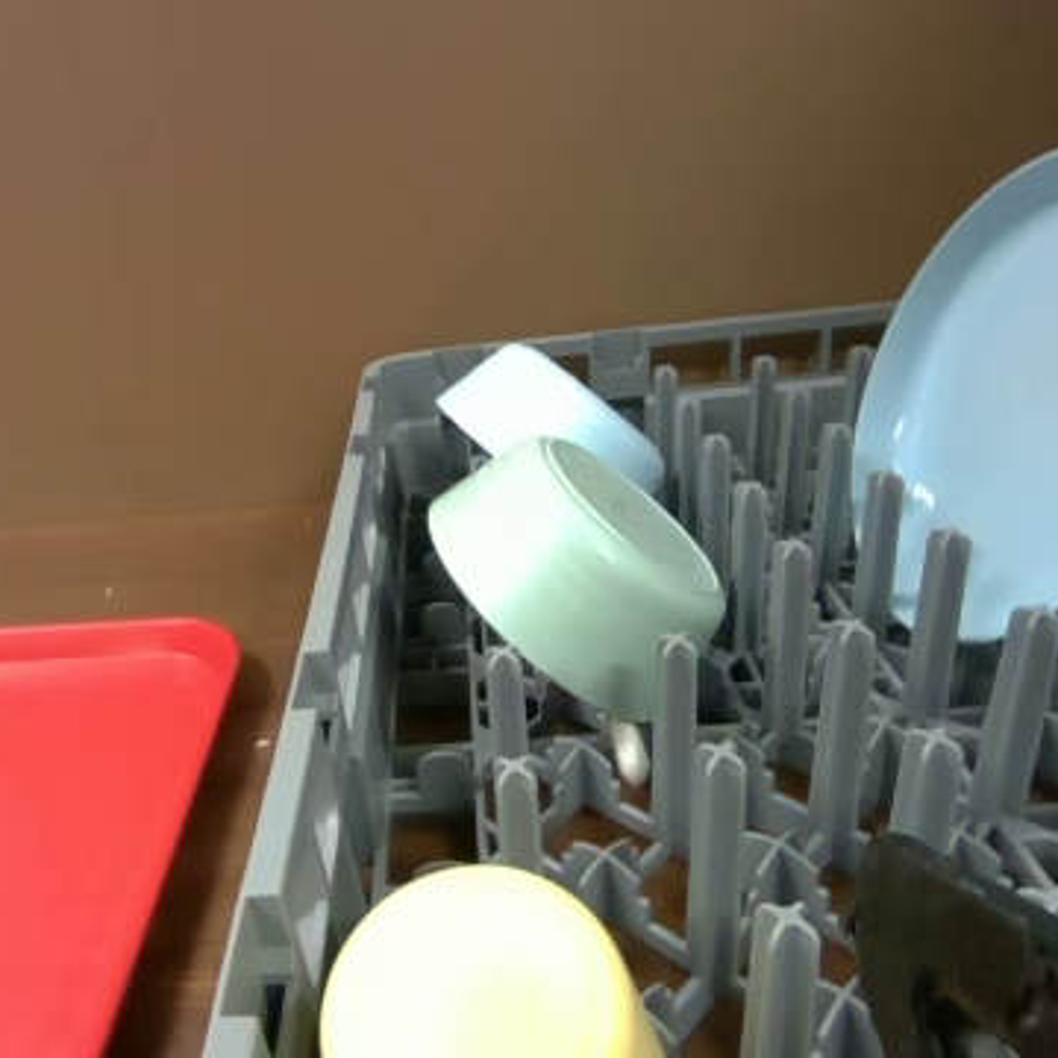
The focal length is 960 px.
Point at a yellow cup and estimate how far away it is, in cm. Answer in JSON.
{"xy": [477, 974], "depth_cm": 17.7}
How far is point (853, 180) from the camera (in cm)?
53.0
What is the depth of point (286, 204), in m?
0.553
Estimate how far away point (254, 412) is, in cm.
60.9
